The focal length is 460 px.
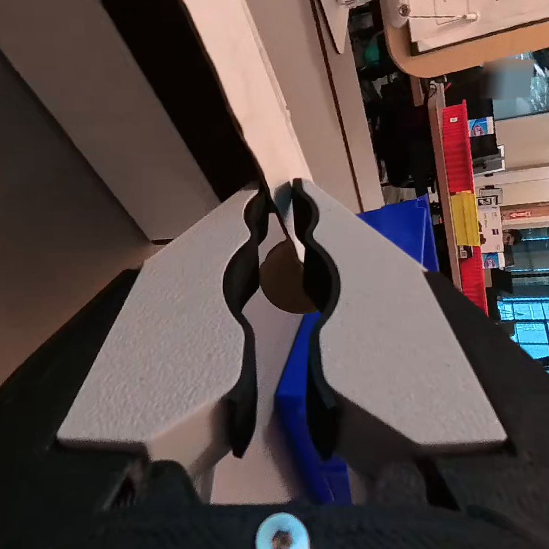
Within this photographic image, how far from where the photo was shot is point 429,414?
0.070 m

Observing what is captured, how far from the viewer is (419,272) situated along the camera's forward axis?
0.310 ft

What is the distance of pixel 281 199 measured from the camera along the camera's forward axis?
128 mm

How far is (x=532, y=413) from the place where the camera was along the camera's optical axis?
0.069m

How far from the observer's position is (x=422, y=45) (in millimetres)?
476

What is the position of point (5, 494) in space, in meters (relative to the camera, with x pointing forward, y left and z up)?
(0.062, 0.034, -0.027)

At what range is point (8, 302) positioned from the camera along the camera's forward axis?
6.39 inches

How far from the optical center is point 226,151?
6.07 inches

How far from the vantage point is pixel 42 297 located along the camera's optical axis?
17.5 cm

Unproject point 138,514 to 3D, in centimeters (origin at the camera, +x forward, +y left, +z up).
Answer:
(5.6, 1.5, -2.6)

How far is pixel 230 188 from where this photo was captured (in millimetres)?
172
